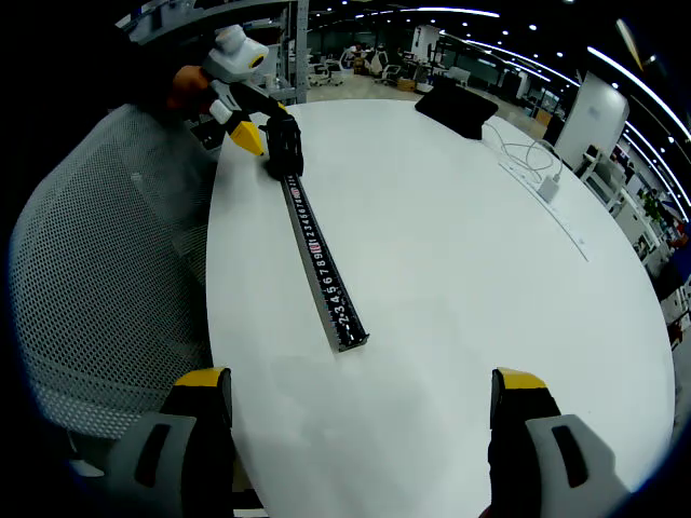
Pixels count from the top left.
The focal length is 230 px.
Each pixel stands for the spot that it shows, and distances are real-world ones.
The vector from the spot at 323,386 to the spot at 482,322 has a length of 7 inches.
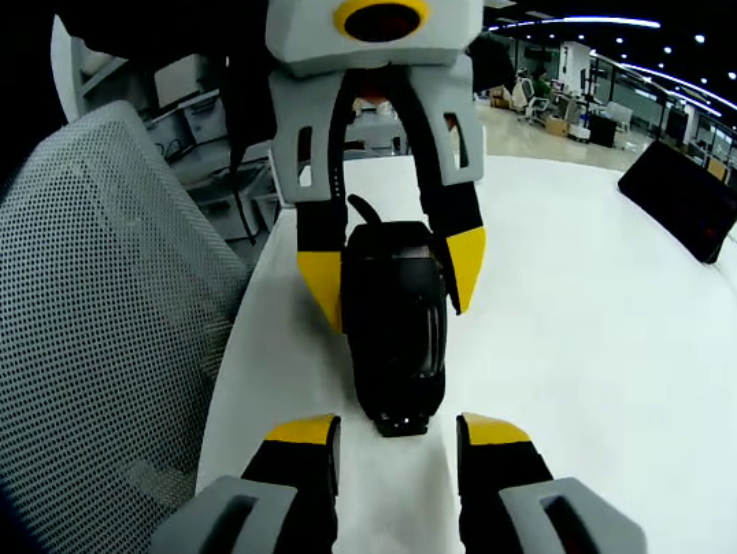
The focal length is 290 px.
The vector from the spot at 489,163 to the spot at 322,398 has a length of 17 inches.
